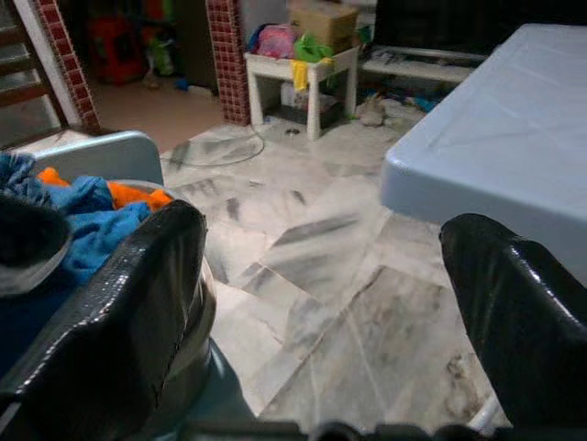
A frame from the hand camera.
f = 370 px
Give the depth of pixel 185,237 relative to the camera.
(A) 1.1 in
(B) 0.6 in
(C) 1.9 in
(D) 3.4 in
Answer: D
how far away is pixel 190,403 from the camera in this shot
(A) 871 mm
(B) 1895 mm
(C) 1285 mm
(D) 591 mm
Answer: D
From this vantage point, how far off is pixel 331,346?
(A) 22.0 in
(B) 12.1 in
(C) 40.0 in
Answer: C
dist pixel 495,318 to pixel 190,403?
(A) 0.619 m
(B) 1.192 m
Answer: A
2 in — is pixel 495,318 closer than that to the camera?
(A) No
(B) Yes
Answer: A
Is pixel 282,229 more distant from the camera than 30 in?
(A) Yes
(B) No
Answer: A
